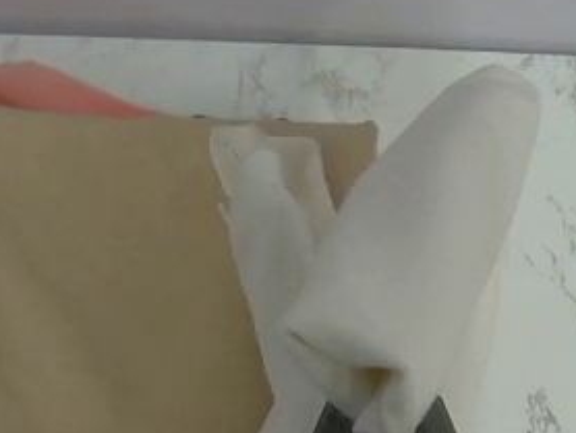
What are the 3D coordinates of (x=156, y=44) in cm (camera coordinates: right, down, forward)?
(-7.6, -10.1, 51.0)

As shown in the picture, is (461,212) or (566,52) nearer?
(461,212)

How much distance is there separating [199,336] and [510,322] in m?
0.21

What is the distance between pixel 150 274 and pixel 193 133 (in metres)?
0.07

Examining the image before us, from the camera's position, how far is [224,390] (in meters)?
0.35

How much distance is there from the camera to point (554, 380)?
1.533 ft

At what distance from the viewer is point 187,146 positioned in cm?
38.6

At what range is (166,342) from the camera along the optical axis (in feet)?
1.17

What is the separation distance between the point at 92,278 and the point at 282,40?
22.0 cm

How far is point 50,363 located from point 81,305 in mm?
28

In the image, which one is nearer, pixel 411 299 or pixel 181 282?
pixel 411 299

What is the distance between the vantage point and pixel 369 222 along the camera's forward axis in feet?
0.48

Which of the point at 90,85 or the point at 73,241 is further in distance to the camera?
the point at 90,85

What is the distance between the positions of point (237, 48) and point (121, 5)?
0.234ft

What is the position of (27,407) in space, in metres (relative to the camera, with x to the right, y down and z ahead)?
(-0.108, 0.080, 0.348)

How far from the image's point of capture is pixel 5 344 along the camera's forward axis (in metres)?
0.35

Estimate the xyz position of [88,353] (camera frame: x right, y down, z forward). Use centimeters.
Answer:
(-8.4, 5.9, 35.5)

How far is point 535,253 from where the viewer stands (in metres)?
0.49

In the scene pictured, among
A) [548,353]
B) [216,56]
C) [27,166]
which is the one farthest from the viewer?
[216,56]

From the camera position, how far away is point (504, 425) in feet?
1.50

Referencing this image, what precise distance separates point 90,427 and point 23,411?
0.091 feet

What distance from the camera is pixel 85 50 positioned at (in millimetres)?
506

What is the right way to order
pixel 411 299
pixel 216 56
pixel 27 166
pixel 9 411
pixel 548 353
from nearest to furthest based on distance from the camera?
pixel 411 299 < pixel 9 411 < pixel 27 166 < pixel 548 353 < pixel 216 56
